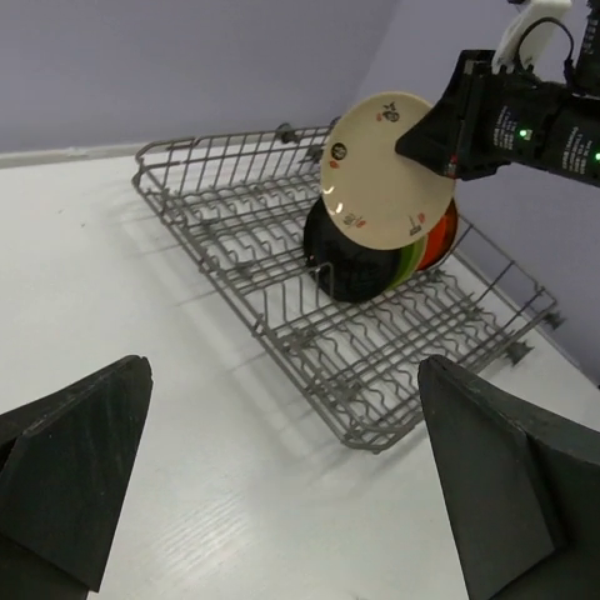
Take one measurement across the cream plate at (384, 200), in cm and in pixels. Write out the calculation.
Actual size ≈ 14.9 cm
Edge pixels: (361, 103), (406, 245)
Size in the image = √((406 - 361)² + (245 - 103)²) = 149 px
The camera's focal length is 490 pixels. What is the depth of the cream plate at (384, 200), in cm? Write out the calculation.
Depth = focal length × actual size / size in the image = 490 × 14.9 / 149 = 49.0 cm
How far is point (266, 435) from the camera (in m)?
0.489
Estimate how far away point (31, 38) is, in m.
0.551
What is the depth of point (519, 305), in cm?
80.7
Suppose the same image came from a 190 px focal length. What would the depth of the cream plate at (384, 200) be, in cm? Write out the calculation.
Depth = focal length × actual size / size in the image = 190 × 14.9 / 149 = 19.0 cm
